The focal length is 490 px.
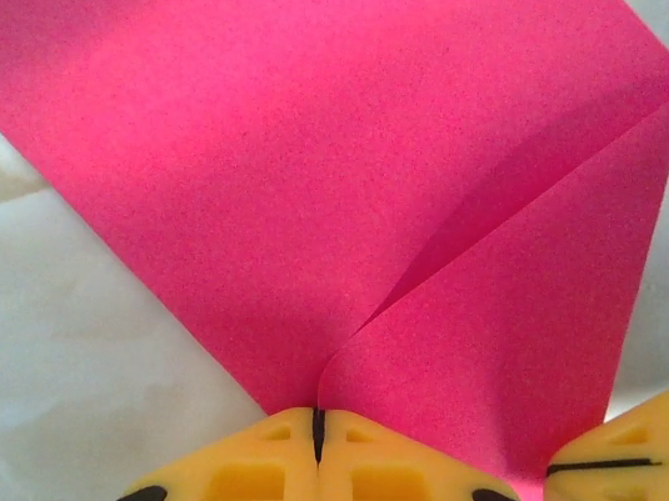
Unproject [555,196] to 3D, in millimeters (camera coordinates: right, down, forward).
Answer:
(44, -11, 99)

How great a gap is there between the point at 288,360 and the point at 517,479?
0.06 metres

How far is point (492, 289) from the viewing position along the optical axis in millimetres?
97

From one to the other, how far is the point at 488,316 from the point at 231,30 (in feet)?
0.23

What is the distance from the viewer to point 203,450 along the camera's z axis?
0.07 m

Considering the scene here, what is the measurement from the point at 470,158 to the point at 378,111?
2.0 centimetres

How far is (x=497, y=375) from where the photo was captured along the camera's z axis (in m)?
0.10

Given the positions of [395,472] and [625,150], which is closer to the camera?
[395,472]

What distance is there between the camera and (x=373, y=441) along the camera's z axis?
7.8 cm

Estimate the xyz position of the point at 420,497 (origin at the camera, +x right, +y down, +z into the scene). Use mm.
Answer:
(12, 36, 71)

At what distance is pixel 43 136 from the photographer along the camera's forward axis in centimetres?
7.5

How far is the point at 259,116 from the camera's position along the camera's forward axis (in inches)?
3.28

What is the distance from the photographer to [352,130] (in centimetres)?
8.8

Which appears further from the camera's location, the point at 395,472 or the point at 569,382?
the point at 569,382

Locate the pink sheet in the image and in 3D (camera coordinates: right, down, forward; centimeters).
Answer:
[298,178], at (-0.6, -1.3, 8.6)

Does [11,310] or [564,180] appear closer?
[11,310]

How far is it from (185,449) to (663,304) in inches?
4.22

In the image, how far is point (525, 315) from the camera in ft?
0.33
